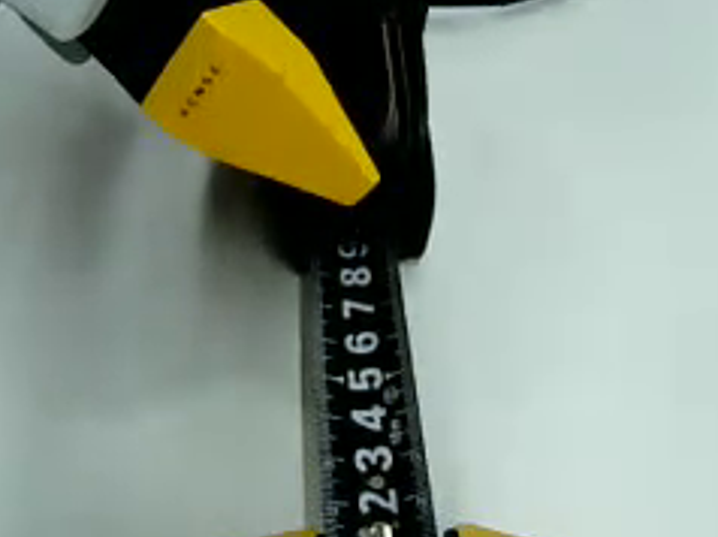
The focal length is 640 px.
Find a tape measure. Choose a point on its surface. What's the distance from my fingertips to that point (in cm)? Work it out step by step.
Where the fingertips would meet: pixel (407, 503), depth ≈ 12.5 cm
Tape measure: pixel (363, 408), depth ≈ 12.7 cm
Ahead = object depth - fingertip depth = 12.7 - 12.5 = 0.2 cm
Right of the fingertips ≈ -0.9 cm
Down from the fingertips ≈ -2.1 cm
Distance = sqrt(ahead^2 + right^2 + down^2) = sqrt(0.2^2 + (-0.9)^2 + (-2.1)^2) = 2.3 cm
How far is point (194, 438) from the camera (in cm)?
15.2
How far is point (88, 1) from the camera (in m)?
0.109
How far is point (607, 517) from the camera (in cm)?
13.4
